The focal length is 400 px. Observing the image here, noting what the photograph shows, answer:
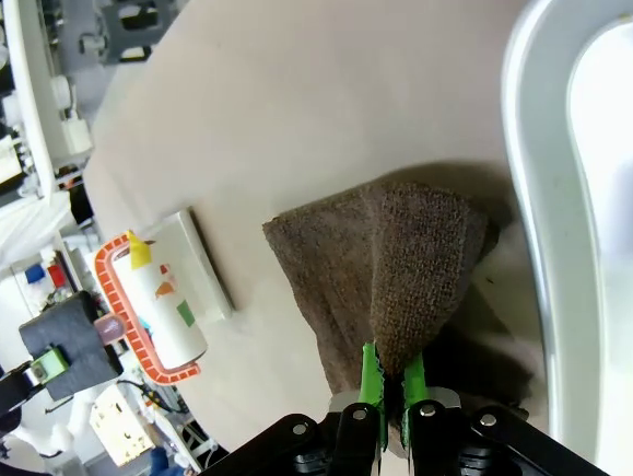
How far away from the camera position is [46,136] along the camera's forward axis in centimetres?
116.5

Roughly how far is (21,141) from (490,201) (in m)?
5.024

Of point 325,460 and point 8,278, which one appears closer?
point 325,460

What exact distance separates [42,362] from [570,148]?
387 millimetres

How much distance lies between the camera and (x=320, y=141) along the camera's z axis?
0.645ft

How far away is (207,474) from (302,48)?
7.07 inches

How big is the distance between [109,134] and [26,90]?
121.5 centimetres

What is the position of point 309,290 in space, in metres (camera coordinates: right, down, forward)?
(-0.004, 0.028, 0.214)

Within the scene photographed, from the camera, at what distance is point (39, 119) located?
45.32 inches

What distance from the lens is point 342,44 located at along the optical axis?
0.163m

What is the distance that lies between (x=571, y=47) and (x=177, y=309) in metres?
0.298

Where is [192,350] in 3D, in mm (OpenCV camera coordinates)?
(-98, 89, 298)

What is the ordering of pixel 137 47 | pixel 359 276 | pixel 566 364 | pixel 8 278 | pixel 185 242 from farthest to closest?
1. pixel 8 278
2. pixel 137 47
3. pixel 185 242
4. pixel 359 276
5. pixel 566 364

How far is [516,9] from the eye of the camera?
0.347 ft

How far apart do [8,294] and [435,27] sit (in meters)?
6.136

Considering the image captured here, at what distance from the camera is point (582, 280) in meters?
0.115

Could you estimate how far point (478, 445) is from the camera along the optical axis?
8.4cm

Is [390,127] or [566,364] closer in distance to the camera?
[566,364]

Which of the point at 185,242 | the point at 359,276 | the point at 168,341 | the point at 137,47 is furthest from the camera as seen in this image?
the point at 137,47

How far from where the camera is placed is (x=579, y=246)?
113mm

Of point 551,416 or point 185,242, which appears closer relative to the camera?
point 551,416

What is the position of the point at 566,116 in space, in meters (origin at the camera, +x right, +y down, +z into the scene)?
(0.080, -0.040, 0.107)

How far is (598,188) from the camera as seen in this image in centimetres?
10.9
